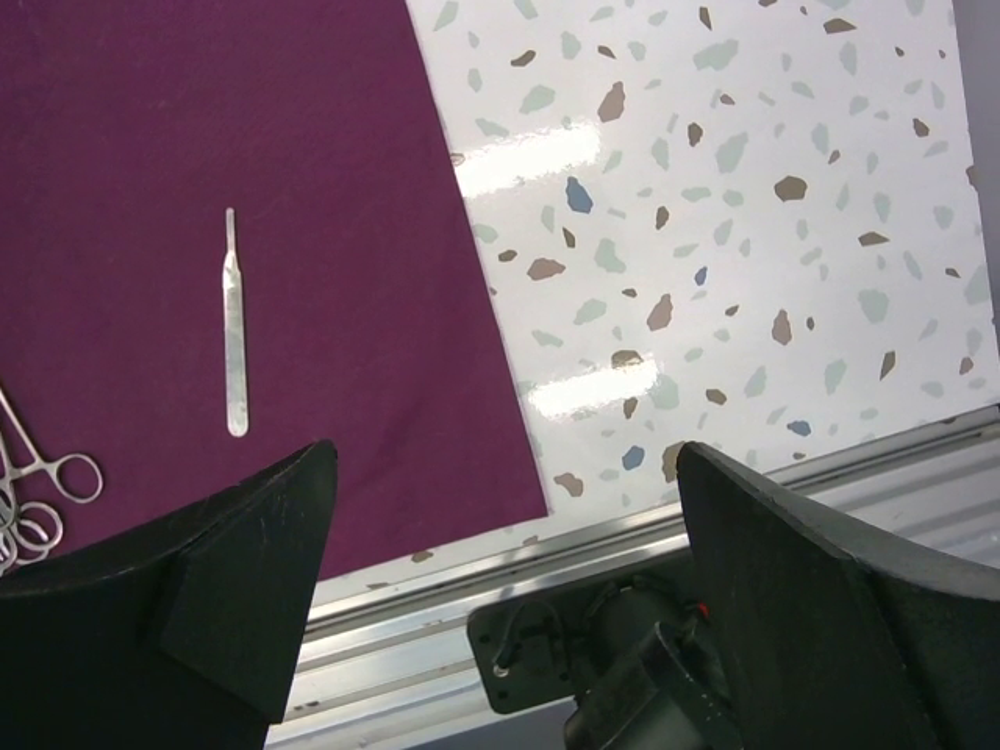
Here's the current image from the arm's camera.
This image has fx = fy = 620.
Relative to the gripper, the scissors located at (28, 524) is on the left.
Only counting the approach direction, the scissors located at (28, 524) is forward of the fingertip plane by 3 inches.
